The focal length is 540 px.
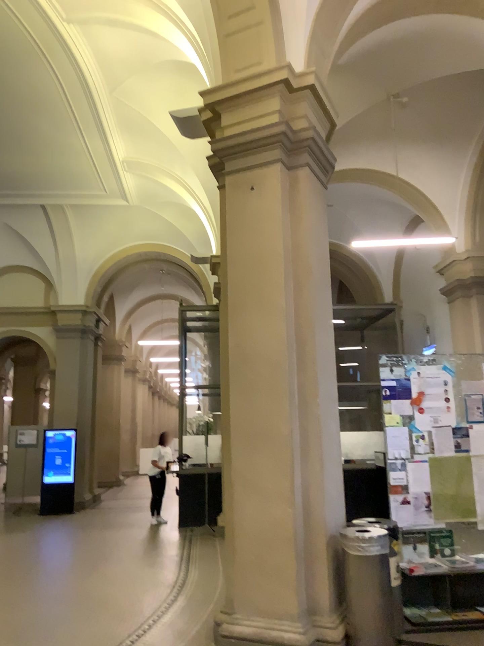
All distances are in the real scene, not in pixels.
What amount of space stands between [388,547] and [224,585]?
1.37 m

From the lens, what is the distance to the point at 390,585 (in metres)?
3.97

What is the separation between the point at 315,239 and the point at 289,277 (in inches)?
24.4

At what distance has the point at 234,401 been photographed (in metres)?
4.52

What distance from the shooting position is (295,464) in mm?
4176

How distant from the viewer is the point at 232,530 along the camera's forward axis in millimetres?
4340

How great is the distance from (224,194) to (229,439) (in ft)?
7.11

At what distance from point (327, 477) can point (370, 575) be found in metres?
0.82

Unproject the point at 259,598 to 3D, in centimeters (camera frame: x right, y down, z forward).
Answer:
(13, 211, 409)

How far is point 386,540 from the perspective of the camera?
4047mm

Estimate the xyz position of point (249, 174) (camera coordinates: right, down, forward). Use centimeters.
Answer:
(6, -130, 475)

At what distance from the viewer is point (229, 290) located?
473 cm

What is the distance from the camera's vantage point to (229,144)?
4820 mm

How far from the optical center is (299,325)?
4594mm

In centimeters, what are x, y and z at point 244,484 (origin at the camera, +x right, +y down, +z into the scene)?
(1, 131, 431)

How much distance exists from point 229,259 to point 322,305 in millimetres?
925

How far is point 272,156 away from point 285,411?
7.31 ft

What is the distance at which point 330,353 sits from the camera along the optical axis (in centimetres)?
475
